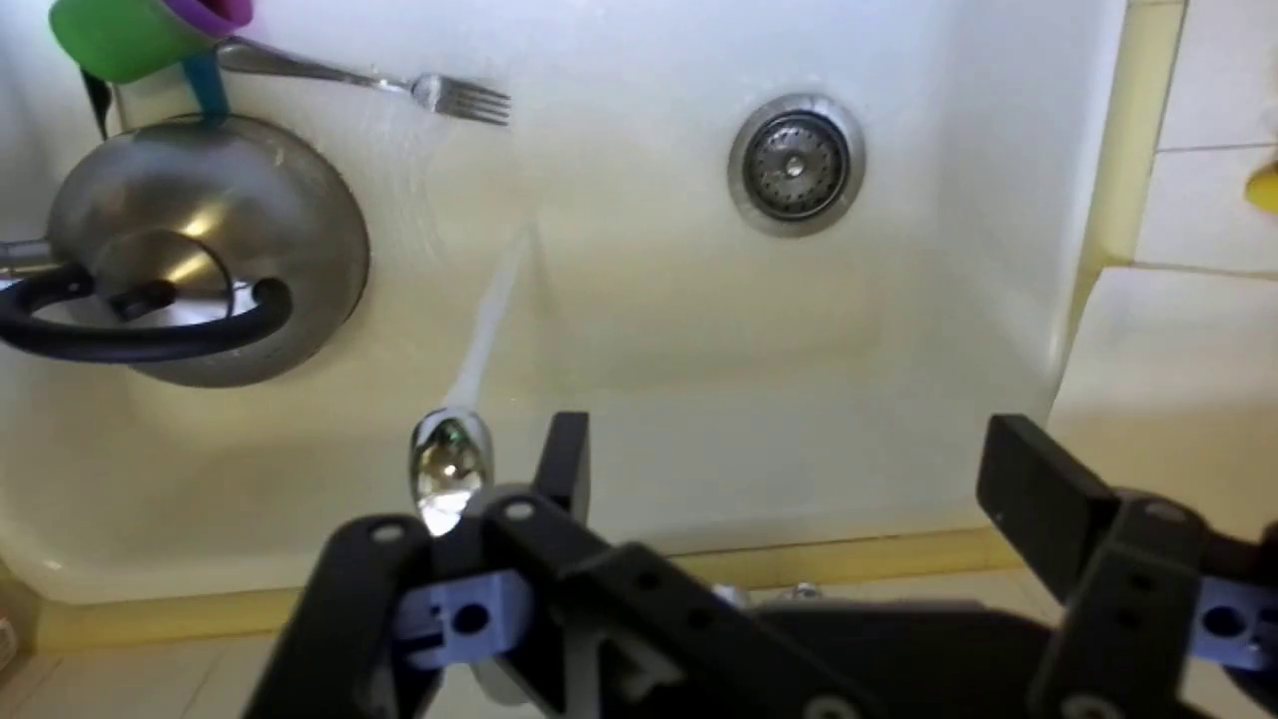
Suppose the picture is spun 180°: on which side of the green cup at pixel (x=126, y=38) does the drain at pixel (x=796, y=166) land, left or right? left
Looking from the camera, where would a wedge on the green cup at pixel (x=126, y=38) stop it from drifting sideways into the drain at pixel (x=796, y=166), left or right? right
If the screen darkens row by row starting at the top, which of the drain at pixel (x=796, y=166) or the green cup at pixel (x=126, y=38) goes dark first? the green cup
